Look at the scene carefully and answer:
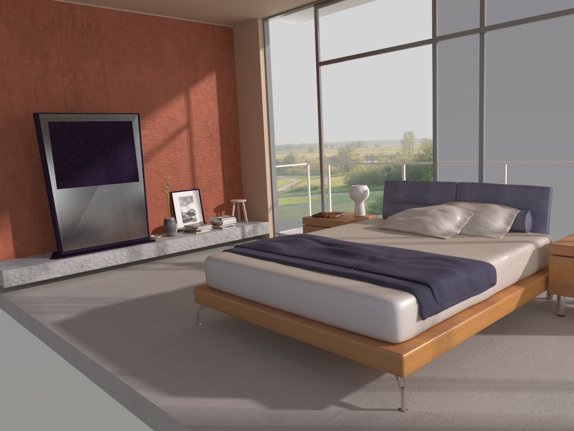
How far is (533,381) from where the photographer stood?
283 cm

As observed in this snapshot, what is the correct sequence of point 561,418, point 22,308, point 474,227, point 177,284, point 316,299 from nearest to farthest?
point 561,418, point 316,299, point 474,227, point 22,308, point 177,284

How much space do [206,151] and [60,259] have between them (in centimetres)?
262

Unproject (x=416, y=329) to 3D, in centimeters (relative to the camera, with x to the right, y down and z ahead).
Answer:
(71, 62, 272)

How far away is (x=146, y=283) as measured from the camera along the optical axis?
529 cm

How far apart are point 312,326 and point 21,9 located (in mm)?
4901

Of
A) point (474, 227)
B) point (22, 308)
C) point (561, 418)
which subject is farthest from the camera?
point (22, 308)

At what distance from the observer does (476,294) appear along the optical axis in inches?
122

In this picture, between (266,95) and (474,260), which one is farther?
(266,95)

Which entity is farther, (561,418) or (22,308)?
(22,308)

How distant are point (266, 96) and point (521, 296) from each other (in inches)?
186

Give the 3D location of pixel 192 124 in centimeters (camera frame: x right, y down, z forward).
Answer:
(-134, -128, 703)

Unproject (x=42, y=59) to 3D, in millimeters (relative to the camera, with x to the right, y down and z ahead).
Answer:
(-2770, -1765, 5640)

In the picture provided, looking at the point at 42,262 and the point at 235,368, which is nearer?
the point at 235,368

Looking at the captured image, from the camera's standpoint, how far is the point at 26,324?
458 centimetres

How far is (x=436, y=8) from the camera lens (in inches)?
201

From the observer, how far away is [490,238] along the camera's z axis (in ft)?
13.2

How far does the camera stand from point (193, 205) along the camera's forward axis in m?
7.07

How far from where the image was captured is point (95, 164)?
5.70 meters

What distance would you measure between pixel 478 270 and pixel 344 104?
2163 centimetres

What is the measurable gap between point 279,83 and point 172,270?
1909cm

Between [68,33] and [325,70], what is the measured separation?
62.2 ft

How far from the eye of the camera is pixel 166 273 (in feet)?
18.7
